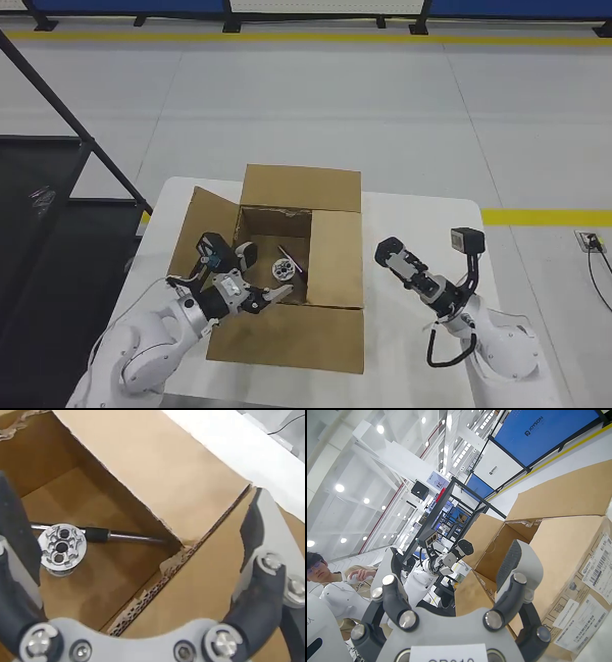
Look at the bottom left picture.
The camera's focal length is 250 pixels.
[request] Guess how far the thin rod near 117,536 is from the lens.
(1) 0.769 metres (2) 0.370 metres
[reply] 2
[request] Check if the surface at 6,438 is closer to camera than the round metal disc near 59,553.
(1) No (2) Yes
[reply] 2
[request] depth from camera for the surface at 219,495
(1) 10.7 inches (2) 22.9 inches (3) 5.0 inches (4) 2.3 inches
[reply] 1
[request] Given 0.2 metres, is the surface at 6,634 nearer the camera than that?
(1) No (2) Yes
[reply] 2
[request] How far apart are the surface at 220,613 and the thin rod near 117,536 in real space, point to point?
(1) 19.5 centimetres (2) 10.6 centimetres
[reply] 1
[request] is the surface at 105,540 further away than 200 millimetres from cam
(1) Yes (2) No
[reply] 1
